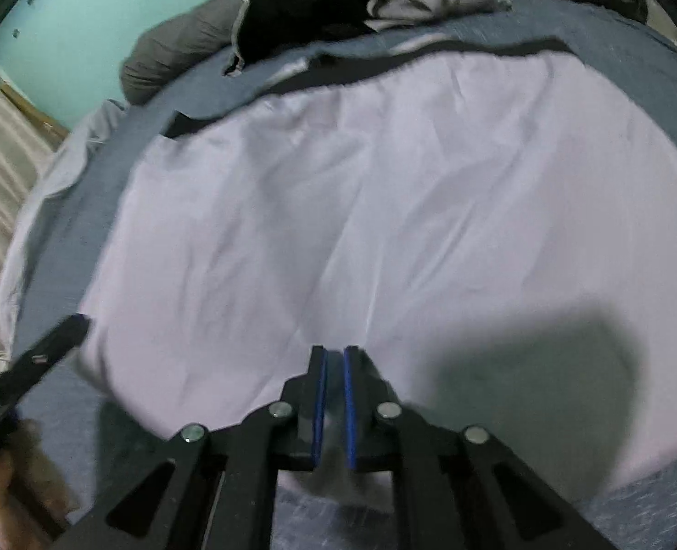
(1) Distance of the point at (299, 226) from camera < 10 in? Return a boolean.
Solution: true
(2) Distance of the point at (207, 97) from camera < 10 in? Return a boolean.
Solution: false
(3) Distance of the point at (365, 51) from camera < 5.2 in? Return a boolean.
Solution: false
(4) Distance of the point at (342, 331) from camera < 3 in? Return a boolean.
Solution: false
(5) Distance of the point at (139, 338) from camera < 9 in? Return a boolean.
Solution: true
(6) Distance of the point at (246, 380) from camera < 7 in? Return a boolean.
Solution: true
